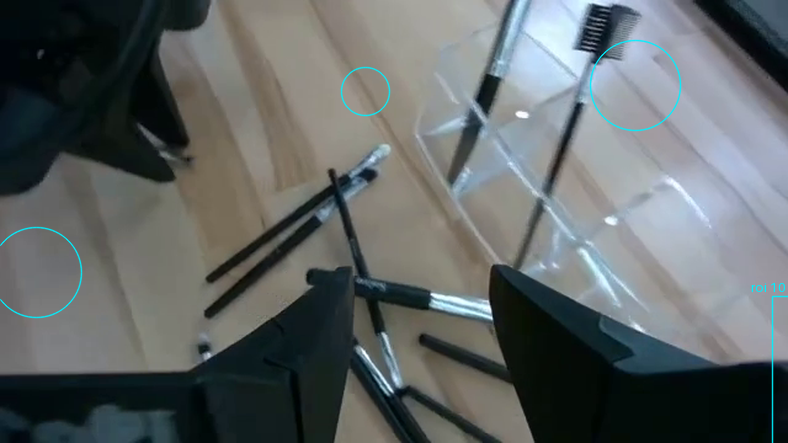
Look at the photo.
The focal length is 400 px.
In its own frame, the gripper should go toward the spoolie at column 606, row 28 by 0.098 meters right and 0.075 meters up.
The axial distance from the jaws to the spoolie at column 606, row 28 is 0.126 meters.
